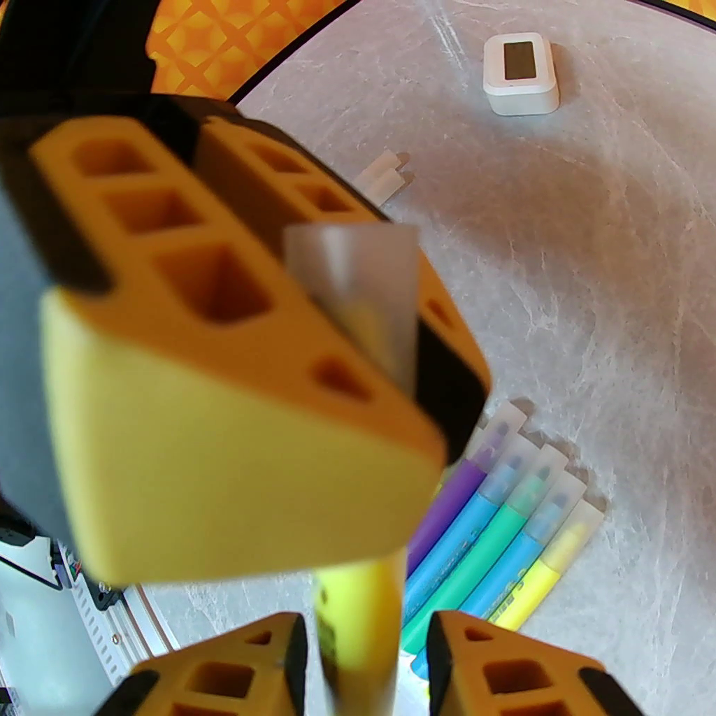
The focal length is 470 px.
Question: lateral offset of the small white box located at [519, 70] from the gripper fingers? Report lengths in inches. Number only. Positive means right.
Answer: +4.7

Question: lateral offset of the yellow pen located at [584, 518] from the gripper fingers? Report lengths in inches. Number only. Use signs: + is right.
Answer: +4.3

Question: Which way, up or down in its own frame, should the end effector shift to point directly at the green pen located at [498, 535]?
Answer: down

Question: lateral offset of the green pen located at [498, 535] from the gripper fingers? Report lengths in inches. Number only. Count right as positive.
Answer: +2.6

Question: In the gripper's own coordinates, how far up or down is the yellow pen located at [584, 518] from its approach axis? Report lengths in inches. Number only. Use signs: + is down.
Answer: +2.5

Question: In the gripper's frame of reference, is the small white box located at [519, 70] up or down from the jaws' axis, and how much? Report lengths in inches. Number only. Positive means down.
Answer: -6.6

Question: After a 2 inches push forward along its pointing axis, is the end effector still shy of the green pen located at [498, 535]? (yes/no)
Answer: Yes

